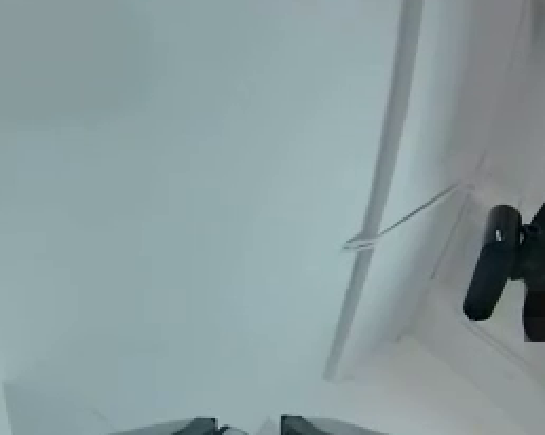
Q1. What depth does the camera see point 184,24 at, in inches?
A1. 22.2 in

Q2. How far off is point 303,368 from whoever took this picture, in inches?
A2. 66.5 in

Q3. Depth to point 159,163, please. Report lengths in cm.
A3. 65.8 cm

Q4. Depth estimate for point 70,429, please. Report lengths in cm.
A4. 78.2 cm

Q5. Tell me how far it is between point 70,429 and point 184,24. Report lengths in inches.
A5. 46.8 in

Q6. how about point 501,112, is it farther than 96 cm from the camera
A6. yep

